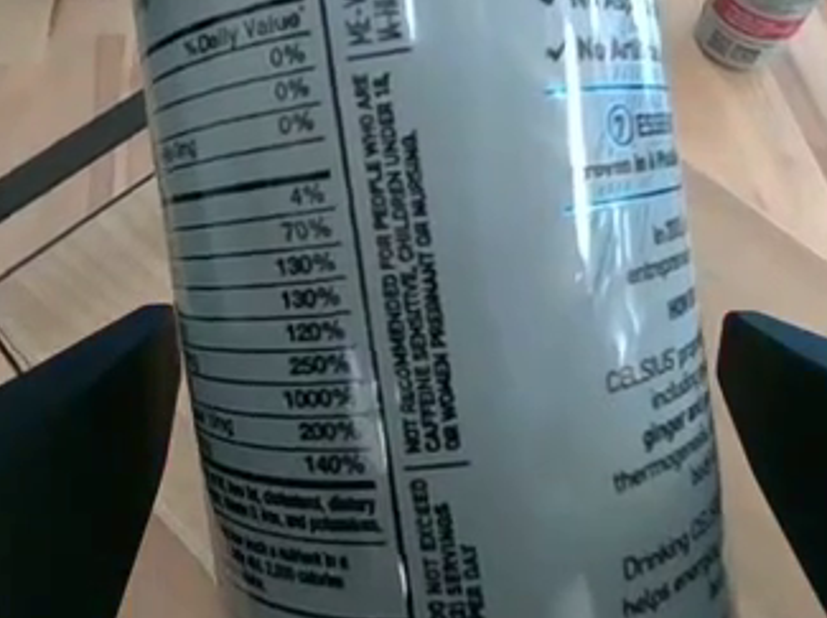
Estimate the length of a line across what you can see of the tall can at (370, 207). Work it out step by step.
Real size: about 5.0 cm
Opposite edges: (168, 235), (677, 167)
Apparent size = sqrt((677 - 168)^2 + (235 - 167)^2) = 514 px
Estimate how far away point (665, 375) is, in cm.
7.7
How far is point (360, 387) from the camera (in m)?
0.071
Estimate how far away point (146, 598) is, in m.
0.321
